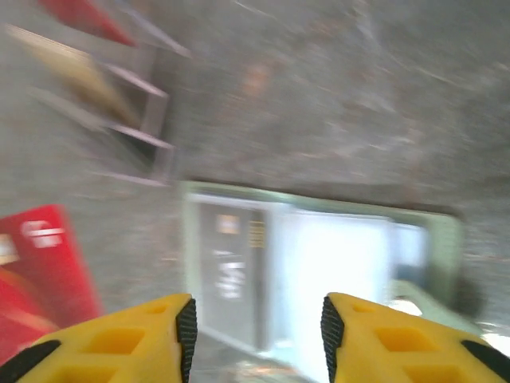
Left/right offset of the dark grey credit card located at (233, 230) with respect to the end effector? left 1.5 centimetres
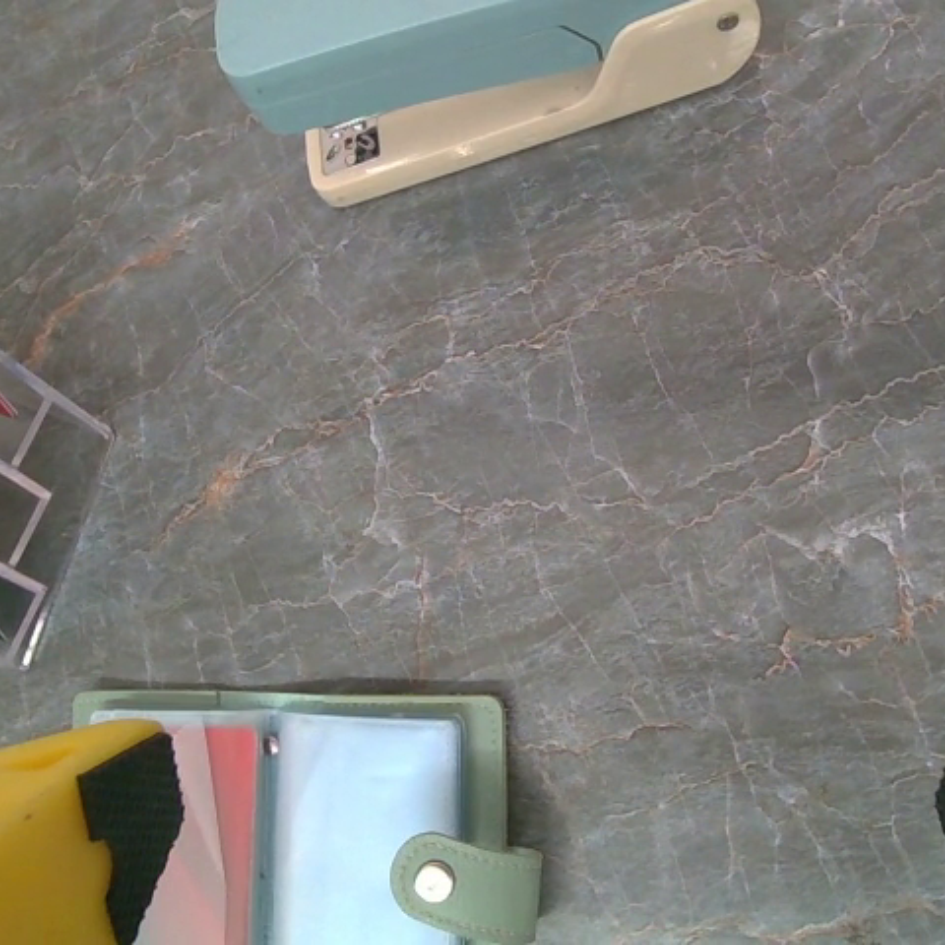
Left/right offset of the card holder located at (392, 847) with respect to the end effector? left 4.6 centimetres
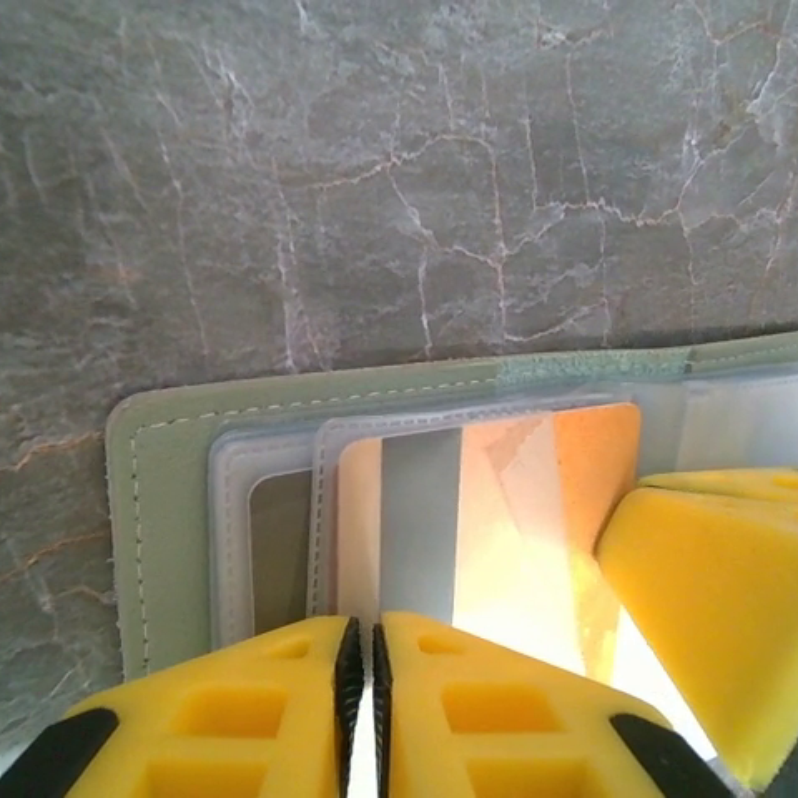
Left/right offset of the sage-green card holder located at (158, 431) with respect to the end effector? left 2.5 centimetres
